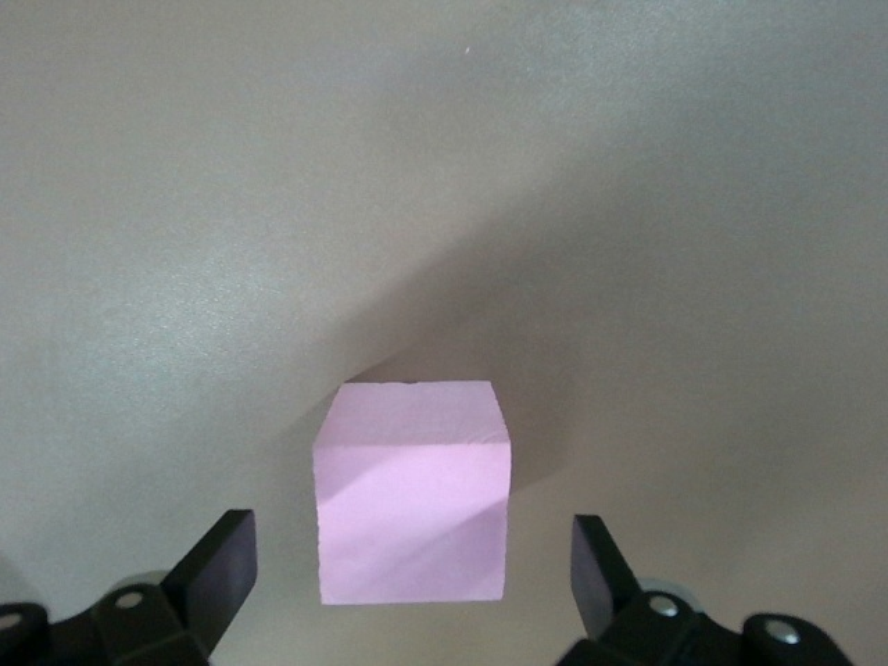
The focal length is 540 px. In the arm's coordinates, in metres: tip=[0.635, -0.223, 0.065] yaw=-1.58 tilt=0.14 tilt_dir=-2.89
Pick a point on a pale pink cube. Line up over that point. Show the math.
Pale pink cube: pixel (411, 489)
Spot straight below the gripper: (415, 521)
Error right in the image: about -0.001 m
Error up in the image: about 0.011 m
Image right, in the arm's axes = (cos(yaw), sin(yaw)) = (cos(-1.58), sin(-1.58)) = (-0.009, -1.000)
Image up, in the arm's axes = (-sin(yaw), cos(yaw)) = (1.000, -0.009)
Move = error right * image right + error up * image up = -0.001 * (-0.009, -1.000) + 0.011 * (1.000, -0.009) = (0.011, 0.001) m
New position = tip + move = (0.635, -0.223) + (0.011, 0.001) = (0.646, -0.222) m
Distance to move = sqrt(0.011^2 + 0.001^2) = 0.011 m
Lined up to begin with (within 0.02 m)? 0.011 < 0.02, so yes
